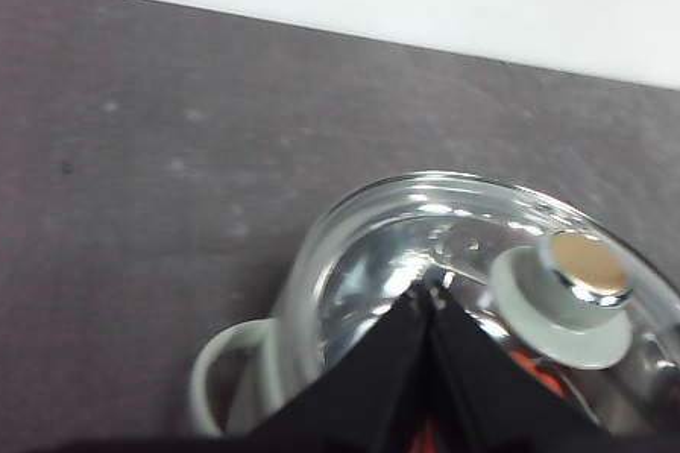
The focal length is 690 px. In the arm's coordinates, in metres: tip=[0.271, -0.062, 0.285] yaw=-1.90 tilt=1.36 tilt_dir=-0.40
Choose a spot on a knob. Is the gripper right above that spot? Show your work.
Knob: at (574, 283)
Going straight down, the gripper lands: below the image
Offset right in the image ≈ 0.091 m
Offset up in the image ≈ 0.117 m
Image right, in the arm's axes = (cos(yaw), sin(yaw)) = (cos(-1.90), sin(-1.90)) = (-0.323, -0.946)
Image up, in the arm's axes = (-sin(yaw), cos(yaw)) = (0.946, -0.323)
Move = offset right × image right + offset up × image up = 0.091 × (-0.323, -0.946) + 0.117 × (0.946, -0.323) = (0.081, -0.124) m
Target = tip + move = (0.271, -0.062) + (0.081, -0.124) = (0.352, -0.186) m
Length of the move = √(0.081² + (-0.124)²) = 0.148 m
Lined up (within 0.02 m)? 0.148 ≥ 0.02, so no
